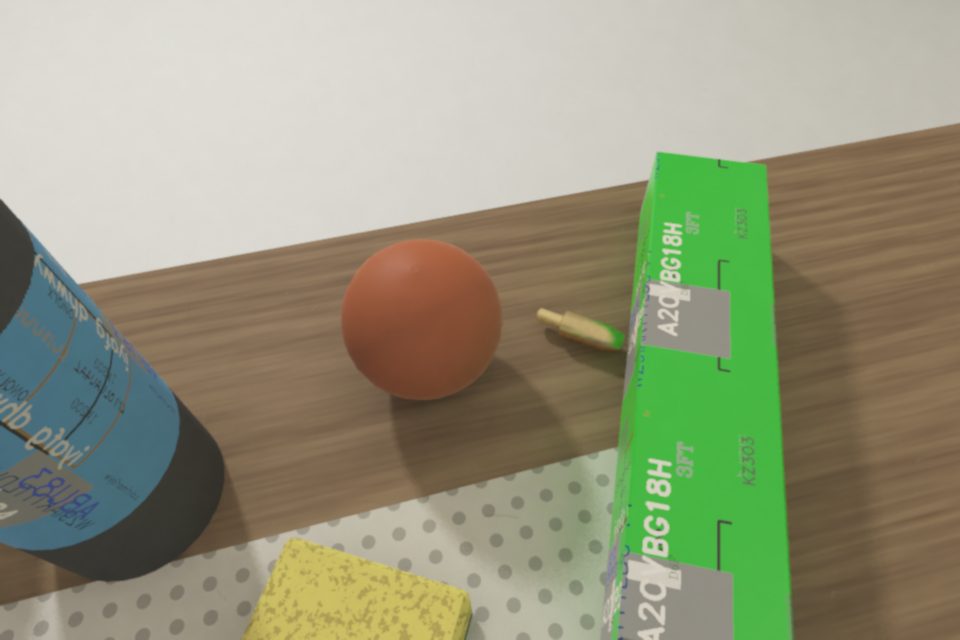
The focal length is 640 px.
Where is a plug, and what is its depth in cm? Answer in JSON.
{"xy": [583, 330], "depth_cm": 24.9}
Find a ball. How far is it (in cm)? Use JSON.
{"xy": [421, 319], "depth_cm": 20.2}
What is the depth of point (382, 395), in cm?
24.6
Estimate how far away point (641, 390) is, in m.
0.203
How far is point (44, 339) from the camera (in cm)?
13.6
